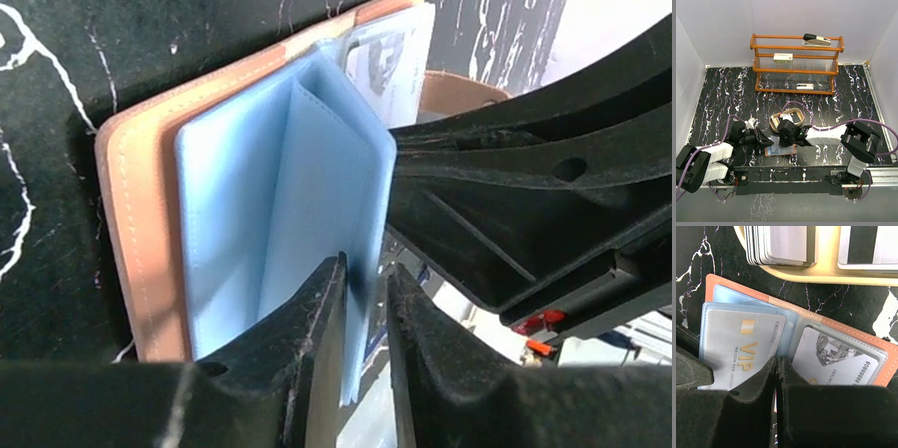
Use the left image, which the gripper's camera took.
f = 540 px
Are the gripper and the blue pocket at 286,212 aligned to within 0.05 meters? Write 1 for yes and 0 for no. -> 1
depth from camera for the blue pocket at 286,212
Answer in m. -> About 0.16 meters from the camera.
